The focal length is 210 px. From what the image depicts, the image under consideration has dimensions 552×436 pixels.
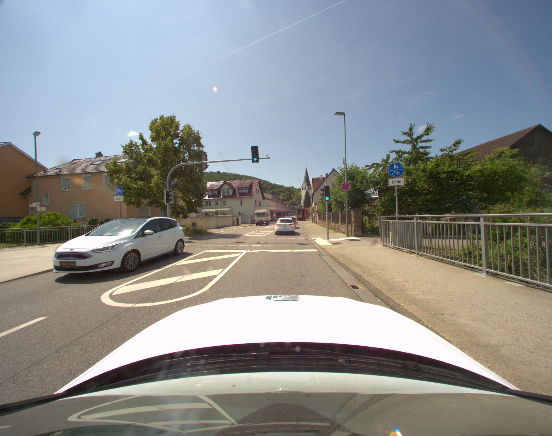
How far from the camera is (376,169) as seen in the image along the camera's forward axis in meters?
16.0

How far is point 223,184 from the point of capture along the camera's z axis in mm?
52861

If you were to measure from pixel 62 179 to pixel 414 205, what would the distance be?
32958 millimetres

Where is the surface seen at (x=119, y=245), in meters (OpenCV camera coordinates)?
(-4.61, 0.82, 5.94)

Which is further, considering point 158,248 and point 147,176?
point 147,176

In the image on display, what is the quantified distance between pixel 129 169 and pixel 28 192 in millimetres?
16460

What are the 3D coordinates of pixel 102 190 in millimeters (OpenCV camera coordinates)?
(-18249, -2626, 21261)

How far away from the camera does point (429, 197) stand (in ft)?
38.2

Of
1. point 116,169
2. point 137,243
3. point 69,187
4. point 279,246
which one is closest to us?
point 137,243

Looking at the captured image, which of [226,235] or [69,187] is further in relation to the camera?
[69,187]

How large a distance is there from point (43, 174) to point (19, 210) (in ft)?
15.0

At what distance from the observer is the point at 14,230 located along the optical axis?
1568 cm

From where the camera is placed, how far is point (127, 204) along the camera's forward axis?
59.6 ft

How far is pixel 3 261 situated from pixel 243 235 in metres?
11.8

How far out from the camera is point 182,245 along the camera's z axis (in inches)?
348

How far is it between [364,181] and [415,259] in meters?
10.5

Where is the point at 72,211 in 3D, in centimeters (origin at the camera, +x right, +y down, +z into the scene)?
(-2213, -57, 2206)

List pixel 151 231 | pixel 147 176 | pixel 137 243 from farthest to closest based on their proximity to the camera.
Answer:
pixel 147 176, pixel 151 231, pixel 137 243

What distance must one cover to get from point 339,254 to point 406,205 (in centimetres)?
752

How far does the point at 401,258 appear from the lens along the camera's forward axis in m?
6.32

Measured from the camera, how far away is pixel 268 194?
6952 centimetres

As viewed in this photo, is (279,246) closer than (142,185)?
Yes

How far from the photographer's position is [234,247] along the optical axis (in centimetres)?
1060
